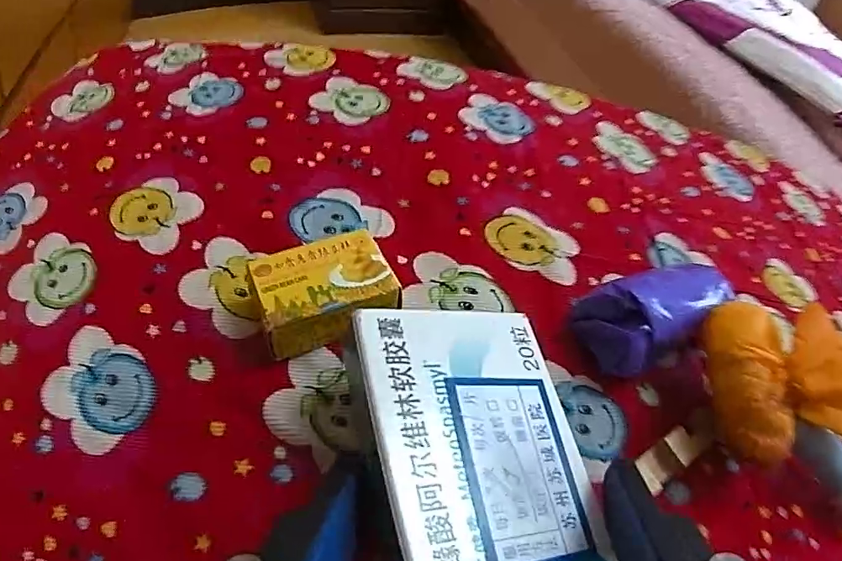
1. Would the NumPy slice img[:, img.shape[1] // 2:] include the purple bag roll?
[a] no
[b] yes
b
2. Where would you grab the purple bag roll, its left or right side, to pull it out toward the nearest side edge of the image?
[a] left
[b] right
b
